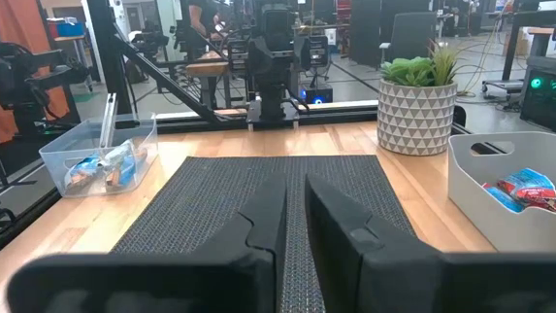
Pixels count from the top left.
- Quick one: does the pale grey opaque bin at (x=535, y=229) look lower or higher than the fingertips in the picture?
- Lower
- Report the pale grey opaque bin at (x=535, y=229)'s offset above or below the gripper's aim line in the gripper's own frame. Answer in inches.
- Down 4.7 inches
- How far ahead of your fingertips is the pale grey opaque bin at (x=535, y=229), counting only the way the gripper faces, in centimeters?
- ~13.5 centimeters
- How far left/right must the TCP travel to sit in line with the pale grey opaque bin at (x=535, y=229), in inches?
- Right 8.9 inches
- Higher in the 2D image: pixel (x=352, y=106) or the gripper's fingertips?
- Pixel (x=352, y=106)
